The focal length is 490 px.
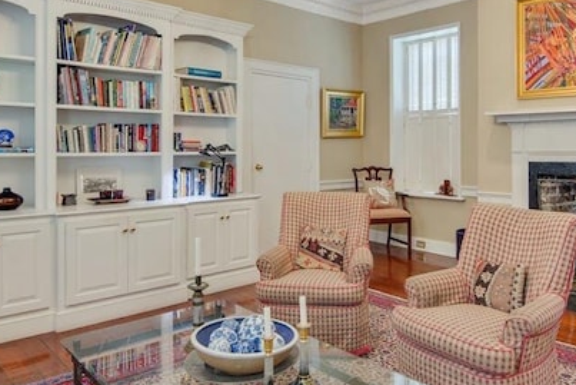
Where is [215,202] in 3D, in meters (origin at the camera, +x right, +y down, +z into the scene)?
(-0.61, 0.08, 4.32)

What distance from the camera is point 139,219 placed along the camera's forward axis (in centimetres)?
392

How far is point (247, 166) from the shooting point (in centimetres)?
510

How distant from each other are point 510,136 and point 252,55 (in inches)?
105

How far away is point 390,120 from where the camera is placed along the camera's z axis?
585cm

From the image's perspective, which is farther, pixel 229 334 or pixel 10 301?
pixel 10 301

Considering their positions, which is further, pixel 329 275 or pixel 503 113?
pixel 503 113

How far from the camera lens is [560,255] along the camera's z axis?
7.34 ft

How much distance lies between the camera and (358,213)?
129 inches

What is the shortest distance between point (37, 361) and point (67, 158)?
155 cm

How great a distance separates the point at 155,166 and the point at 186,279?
1.02 m

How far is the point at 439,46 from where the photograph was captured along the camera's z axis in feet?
17.6

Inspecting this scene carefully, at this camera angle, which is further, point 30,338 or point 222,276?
point 222,276

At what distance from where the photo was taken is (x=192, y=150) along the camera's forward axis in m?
4.50

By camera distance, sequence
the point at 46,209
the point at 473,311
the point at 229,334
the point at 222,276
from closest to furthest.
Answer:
the point at 229,334, the point at 473,311, the point at 46,209, the point at 222,276

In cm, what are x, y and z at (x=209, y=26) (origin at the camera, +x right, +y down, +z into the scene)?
(-70, -150, 443)

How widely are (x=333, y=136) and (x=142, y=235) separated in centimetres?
271

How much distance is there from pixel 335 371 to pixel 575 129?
310cm

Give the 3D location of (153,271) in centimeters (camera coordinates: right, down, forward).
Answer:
(-102, 60, 403)

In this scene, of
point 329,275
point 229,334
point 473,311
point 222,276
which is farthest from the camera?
point 222,276

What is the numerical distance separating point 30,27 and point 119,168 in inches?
48.4

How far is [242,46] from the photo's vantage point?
4.71m

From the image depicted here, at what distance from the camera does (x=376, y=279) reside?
4560 mm
